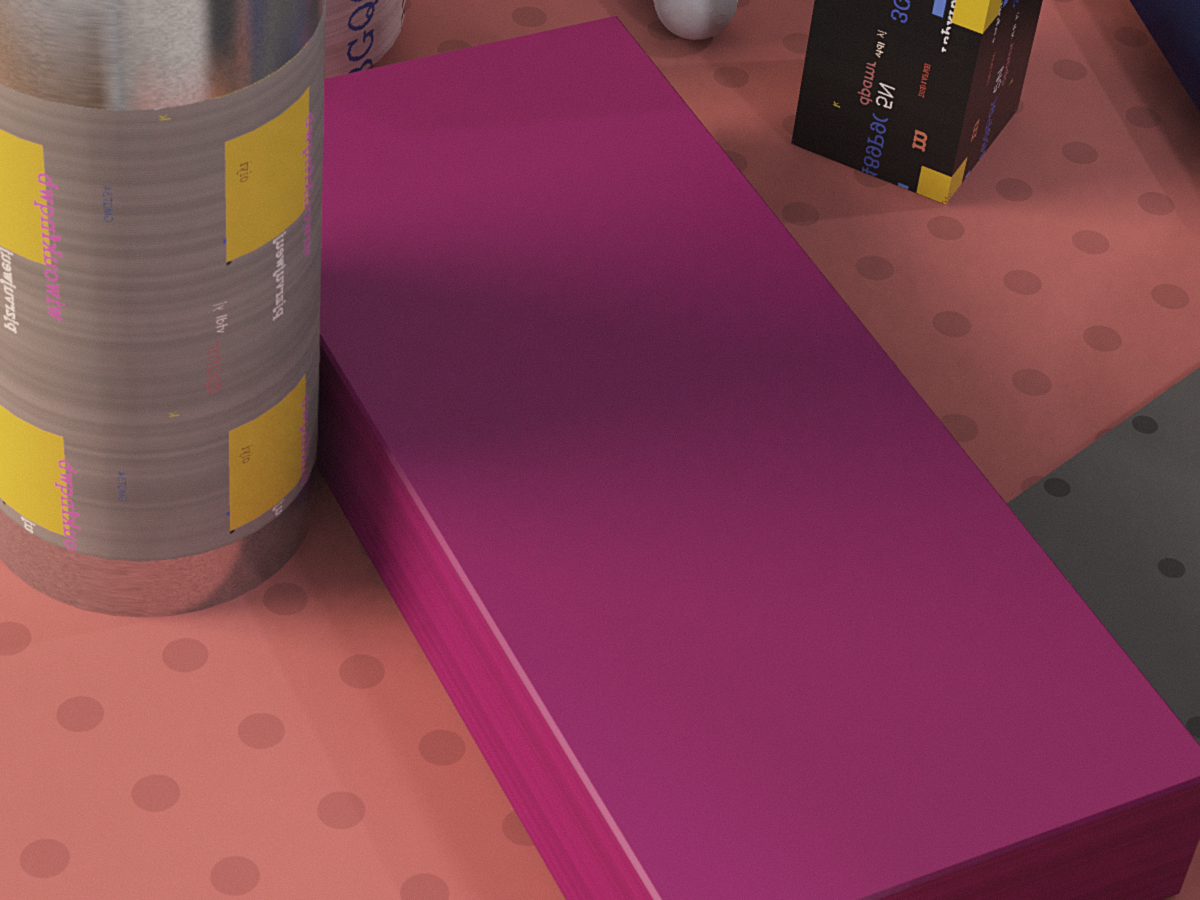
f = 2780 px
### what depth is the spot at pixel (x=1049, y=13) at
[A] 675 mm [B] 482 mm
[A] 675 mm

### how far between the spot at pixel (x=4, y=5) and the spot at pixel (x=33, y=870)
[A] 305 mm [B] 145 mm
[B] 145 mm

### Range to the spot at pixel (x=4, y=5)?
[A] 420 mm [B] 685 mm
[A] 420 mm

### camera to the spot at pixel (x=787, y=681) distance pls
[A] 282 mm [B] 171 mm [C] 466 mm
[C] 466 mm

### The spot at pixel (x=439, y=129) is how far from the camera?
[A] 566 mm [B] 224 mm [C] 356 mm [D] 900 mm
[A] 566 mm

### Camera-to-spot at pixel (x=153, y=319) range?
[A] 305 mm [B] 460 mm
[B] 460 mm

